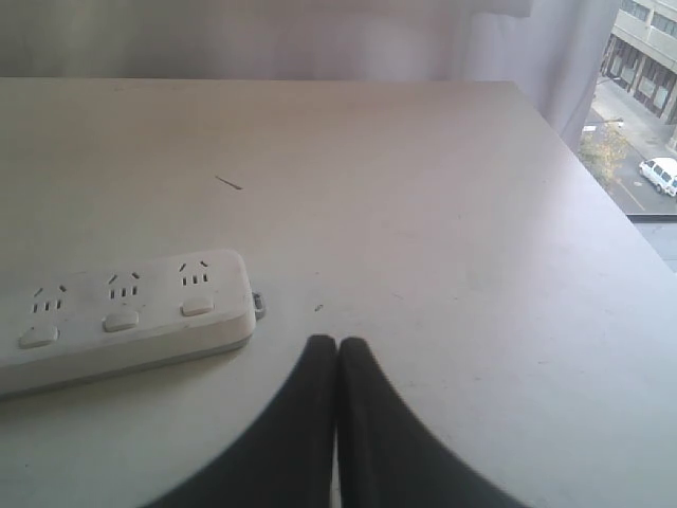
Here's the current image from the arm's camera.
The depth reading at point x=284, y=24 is 66.8 centimetres.
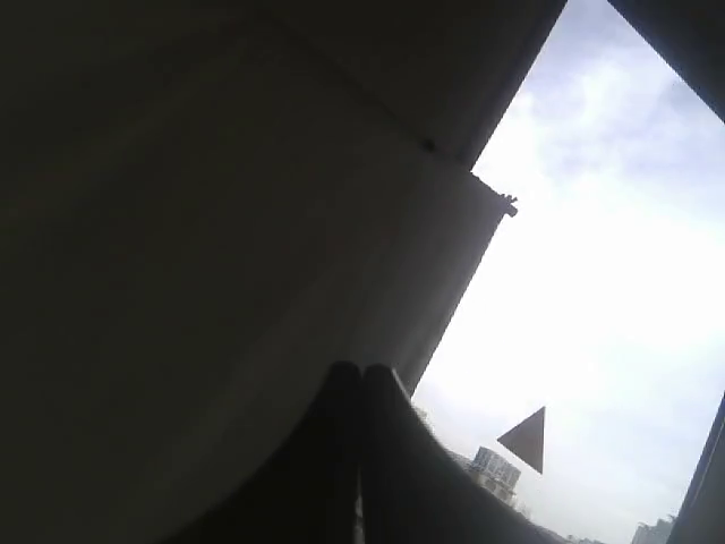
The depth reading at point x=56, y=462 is 54.9 centimetres.
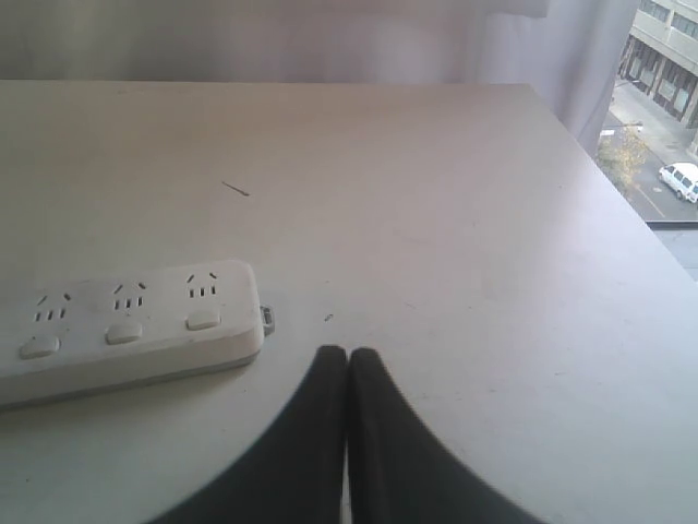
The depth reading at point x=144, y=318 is 29.0 centimetres.
